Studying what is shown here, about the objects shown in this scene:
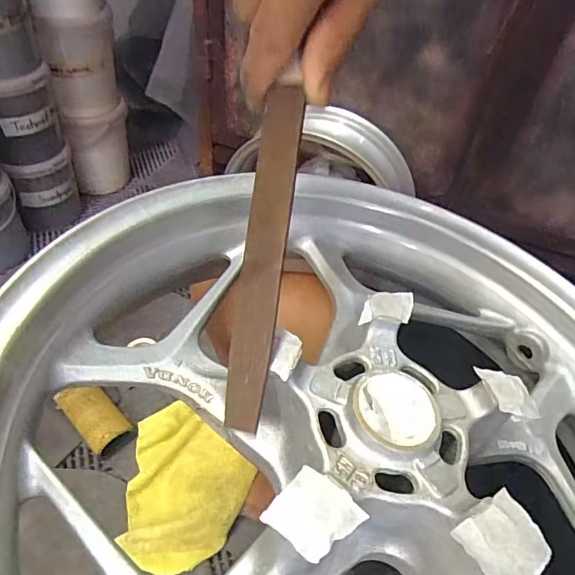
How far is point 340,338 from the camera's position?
0.306 meters

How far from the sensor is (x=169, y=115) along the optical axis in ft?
4.540

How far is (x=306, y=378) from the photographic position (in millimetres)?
238

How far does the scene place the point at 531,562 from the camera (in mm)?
191

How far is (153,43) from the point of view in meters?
1.309

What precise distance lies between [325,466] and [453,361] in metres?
0.232

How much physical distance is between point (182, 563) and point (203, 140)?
0.972 meters

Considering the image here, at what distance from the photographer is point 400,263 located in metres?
0.377

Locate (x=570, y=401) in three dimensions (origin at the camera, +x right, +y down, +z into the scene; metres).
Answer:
(0.184, 0.074, 0.324)

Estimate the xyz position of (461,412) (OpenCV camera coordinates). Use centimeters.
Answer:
(8.5, 6.1, 24.3)

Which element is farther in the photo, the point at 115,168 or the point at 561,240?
the point at 115,168

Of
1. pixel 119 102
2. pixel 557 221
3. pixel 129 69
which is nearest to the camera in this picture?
pixel 557 221

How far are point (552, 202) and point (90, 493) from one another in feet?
3.137

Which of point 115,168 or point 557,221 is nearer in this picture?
point 557,221

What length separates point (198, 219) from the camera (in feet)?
1.070

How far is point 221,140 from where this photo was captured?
128.8cm

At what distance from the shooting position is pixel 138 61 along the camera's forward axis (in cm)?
130.0

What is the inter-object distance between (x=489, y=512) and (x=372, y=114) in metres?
0.911

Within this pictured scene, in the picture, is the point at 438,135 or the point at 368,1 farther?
the point at 438,135

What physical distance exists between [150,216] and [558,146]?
2.756ft

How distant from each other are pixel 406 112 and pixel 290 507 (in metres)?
0.919

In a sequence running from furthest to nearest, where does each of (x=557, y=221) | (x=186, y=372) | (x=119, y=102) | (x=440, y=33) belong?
(x=119, y=102) > (x=557, y=221) > (x=440, y=33) > (x=186, y=372)

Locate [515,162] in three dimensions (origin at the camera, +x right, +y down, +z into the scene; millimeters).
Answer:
(429, -234, 947)
